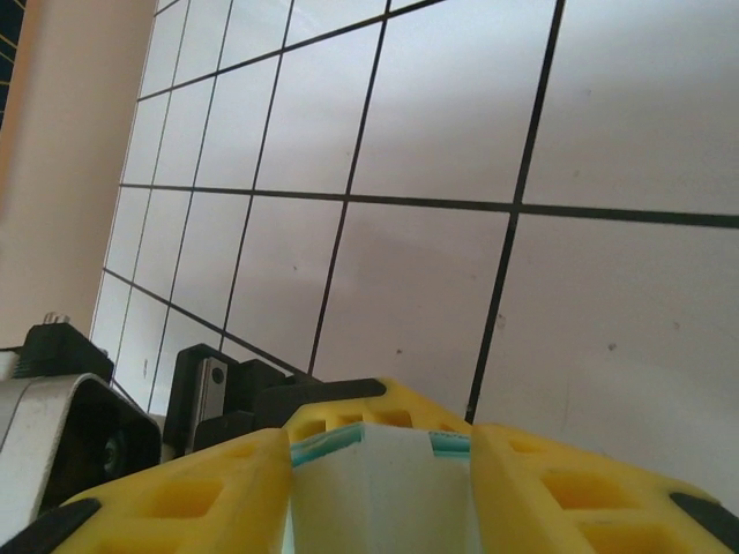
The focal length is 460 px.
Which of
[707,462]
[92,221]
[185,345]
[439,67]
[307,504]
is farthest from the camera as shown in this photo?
[92,221]

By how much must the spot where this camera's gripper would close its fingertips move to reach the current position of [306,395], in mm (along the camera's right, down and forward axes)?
(-21, 0, 47)

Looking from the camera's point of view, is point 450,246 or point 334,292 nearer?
point 450,246

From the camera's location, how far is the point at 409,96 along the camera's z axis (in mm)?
224

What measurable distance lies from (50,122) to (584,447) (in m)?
0.632

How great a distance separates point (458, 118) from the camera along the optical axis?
0.201 meters

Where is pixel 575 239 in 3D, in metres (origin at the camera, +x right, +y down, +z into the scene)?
(0.072, -0.015, 0.159)

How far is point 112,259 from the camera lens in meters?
0.514

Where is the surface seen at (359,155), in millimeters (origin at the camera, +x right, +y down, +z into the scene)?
(-5, -68, 245)

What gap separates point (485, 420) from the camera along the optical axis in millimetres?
174

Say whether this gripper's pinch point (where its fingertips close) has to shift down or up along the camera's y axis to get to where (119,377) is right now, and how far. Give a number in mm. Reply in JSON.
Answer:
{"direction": "down", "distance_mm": 61}

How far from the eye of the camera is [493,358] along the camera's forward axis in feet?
0.575

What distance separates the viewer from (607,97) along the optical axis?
158mm

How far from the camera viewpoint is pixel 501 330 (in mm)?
174

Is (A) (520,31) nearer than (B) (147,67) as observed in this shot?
Yes

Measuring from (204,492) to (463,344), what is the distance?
0.131 meters

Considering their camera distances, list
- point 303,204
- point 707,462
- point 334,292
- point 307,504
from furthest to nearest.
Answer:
point 303,204
point 334,292
point 707,462
point 307,504

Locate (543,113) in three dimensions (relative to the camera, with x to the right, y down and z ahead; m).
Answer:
(0.067, -0.064, 0.174)

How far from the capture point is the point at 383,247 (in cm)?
22.3

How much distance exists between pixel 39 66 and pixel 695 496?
67.8cm

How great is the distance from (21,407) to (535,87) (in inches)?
7.41

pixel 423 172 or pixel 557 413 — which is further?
pixel 423 172

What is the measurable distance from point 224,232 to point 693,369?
295 millimetres

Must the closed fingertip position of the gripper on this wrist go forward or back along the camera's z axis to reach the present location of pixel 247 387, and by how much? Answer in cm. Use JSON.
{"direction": "forward", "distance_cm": 8.3}

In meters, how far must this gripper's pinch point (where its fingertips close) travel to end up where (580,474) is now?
0.039

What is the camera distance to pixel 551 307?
0.162 metres

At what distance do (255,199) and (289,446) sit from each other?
24.6 centimetres
